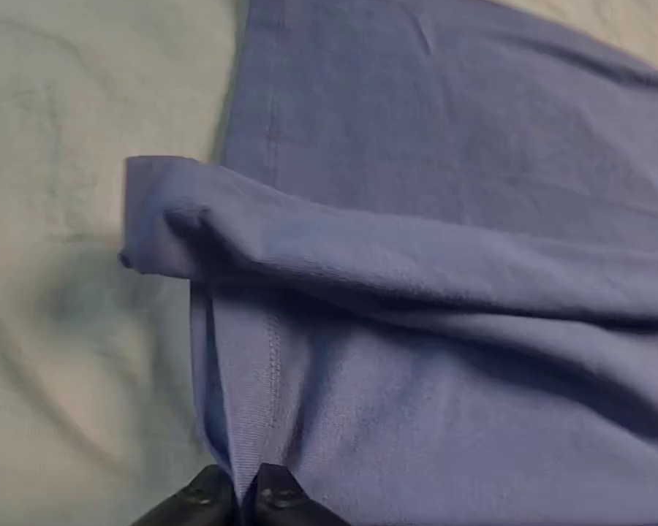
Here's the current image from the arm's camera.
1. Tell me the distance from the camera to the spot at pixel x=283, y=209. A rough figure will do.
About 13 centimeters.
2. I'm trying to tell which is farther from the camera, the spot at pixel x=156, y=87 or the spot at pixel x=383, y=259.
The spot at pixel x=156, y=87.
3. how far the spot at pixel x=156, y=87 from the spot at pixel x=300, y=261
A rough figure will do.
About 11 centimeters.
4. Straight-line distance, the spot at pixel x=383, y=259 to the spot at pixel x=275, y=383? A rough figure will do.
About 5 centimeters.
